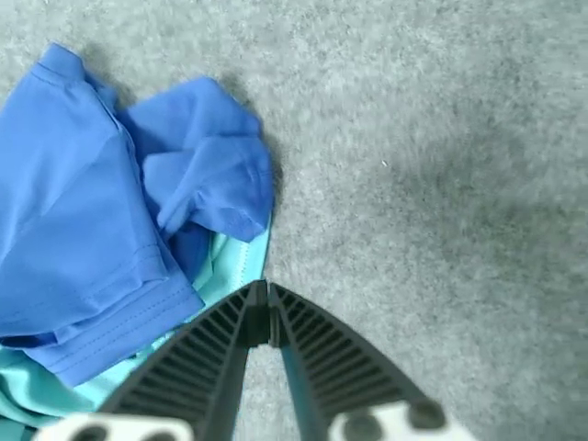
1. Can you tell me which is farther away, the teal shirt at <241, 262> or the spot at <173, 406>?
I'd go with the teal shirt at <241, 262>.
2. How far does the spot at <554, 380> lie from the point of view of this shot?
Around 6.5 inches.
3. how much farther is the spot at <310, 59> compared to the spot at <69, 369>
1.4 inches.
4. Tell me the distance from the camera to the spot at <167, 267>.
That's 5.9 inches.
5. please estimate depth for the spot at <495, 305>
I'd estimate 6.7 inches.
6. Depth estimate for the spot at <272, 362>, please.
Close to 7.5 inches.
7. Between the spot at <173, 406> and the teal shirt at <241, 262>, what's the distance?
approx 3.8 inches
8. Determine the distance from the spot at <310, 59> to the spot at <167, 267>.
They're about 4.3 inches apart.
